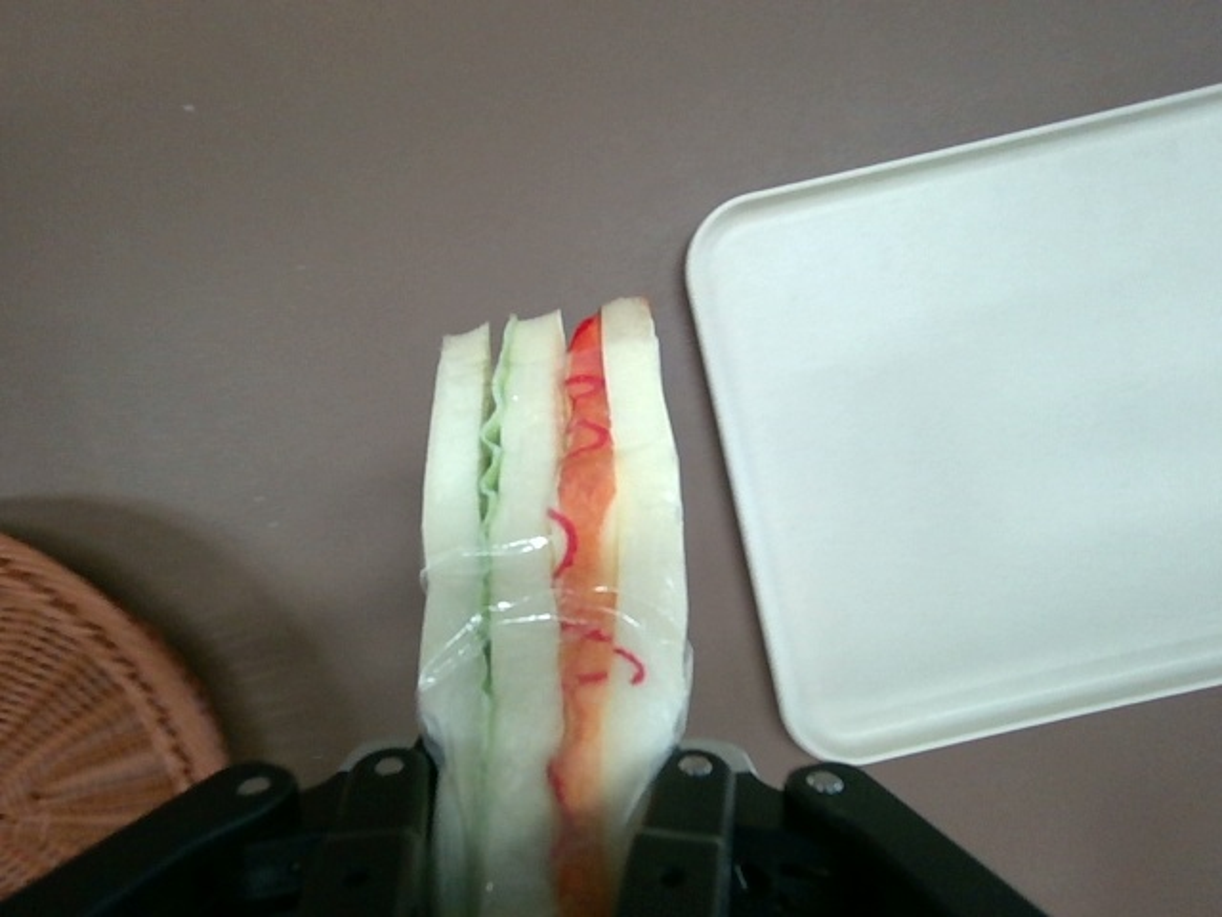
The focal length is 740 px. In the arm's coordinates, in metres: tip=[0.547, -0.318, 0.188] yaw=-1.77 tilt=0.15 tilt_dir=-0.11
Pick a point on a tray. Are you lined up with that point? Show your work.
Tray: at (961, 344)
Spot straight below the gripper: (561, 705)
Error right in the image ≈ 0.170 m
Error up in the image ≈ 0.105 m
Image right, in the arm's axes = (cos(yaw), sin(yaw)) = (cos(-1.77), sin(-1.77)) = (-0.198, -0.980)
Image up, in the arm's axes = (-sin(yaw), cos(yaw)) = (0.980, -0.198)
Move = error right × image right + error up × image up = 0.170 × (-0.198, -0.980) + 0.105 × (0.980, -0.198) = (0.069, -0.187) m
Target = tip + move = (0.547, -0.318) + (0.069, -0.187) = (0.616, -0.505) m
Distance to move = √(0.069² + (-0.187)²) = 0.199 m
Lined up (within 0.02 m)? 0.199 ≥ 0.02, so no
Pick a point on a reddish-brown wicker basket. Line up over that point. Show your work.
Reddish-brown wicker basket: at (107, 726)
Spot straight below the gripper: (561, 705)
Error right in the image ≈ -0.221 m
Error up in the image ≈ -0.067 m
Image right, in the arm's axes = (cos(yaw), sin(yaw)) = (cos(-1.77), sin(-1.77)) = (-0.198, -0.980)
Image up, in the arm's axes = (-sin(yaw), cos(yaw)) = (0.980, -0.198)
Move = error right × image right + error up × image up = -0.221 × (-0.198, -0.980) + (-0.067) × (0.980, -0.198) = (-0.022, 0.230) m
Target = tip + move = (0.547, -0.318) + (-0.022, 0.230) = (0.525, -0.088) m
Distance to move = √((-0.022)² + 0.230²) = 0.231 m
Lined up to begin with (within 0.02 m)? 0.231 ≥ 0.02, so no
